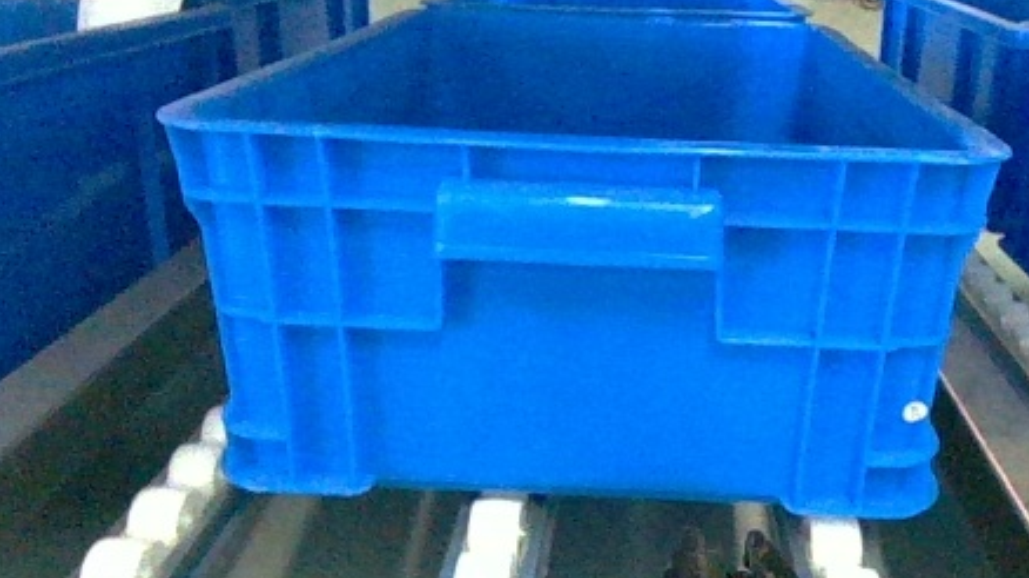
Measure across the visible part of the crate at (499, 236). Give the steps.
Actual size ≈ 29.1 cm
Endpoints: (200, 224), (963, 257)
Apparent size = √((963 - 200)² + (257 - 224)²) = 764 px
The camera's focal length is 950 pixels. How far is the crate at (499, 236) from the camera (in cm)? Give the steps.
Depth = focal length × actual size / apparent size = 950 × 29.1 / 764 = 36.2 cm
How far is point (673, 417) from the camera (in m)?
0.391
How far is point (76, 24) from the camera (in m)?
0.718
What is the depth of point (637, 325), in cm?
37.2
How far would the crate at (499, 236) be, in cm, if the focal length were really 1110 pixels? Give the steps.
Depth = focal length × actual size / apparent size = 1110 × 29.1 / 764 = 42.3 cm
